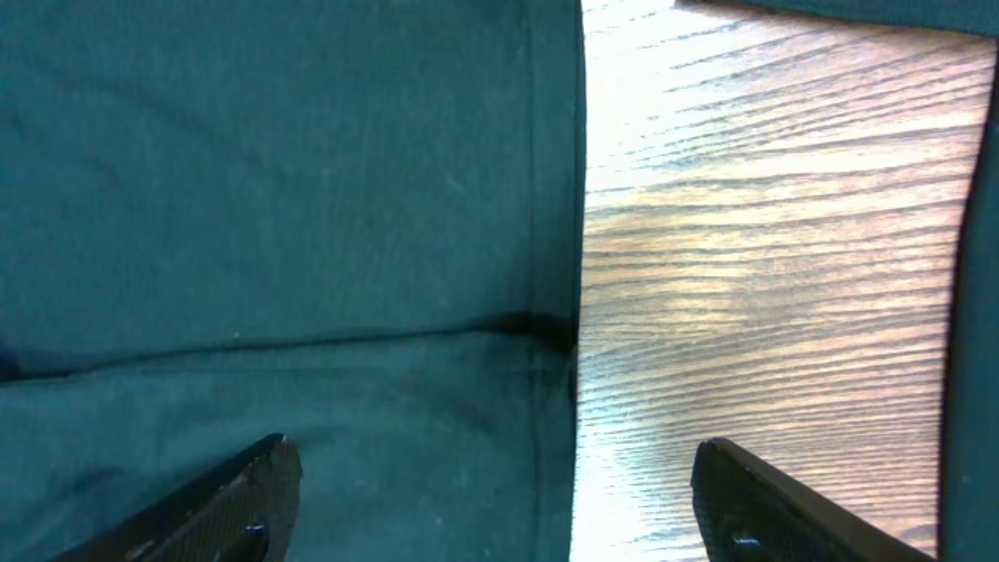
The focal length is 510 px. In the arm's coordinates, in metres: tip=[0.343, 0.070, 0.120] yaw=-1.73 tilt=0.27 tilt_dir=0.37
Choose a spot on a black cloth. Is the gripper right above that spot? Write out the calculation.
Black cloth: at (292, 164)
Where the gripper would land: (538, 302)
Gap right in the image ≈ -0.111 m
Gap up in the image ≈ 0.059 m
Image right, in the arm's axes = (cos(yaw), sin(yaw)) = (cos(-1.73), sin(-1.73)) = (-0.159, -0.987)
Image up, in the arm's axes = (-sin(yaw), cos(yaw)) = (0.987, -0.159)
Move = gap right × image right + gap up × image up = -0.111 × (-0.159, -0.987) + 0.059 × (0.987, -0.159) = (0.076, 0.100) m
New position = tip + move = (0.343, 0.070) + (0.076, 0.100) = (0.419, 0.170) m
Distance to move = √(0.076² + 0.100²) = 0.126 m
Lined up (within 0.02 m)? 0.126 ≥ 0.02, so no
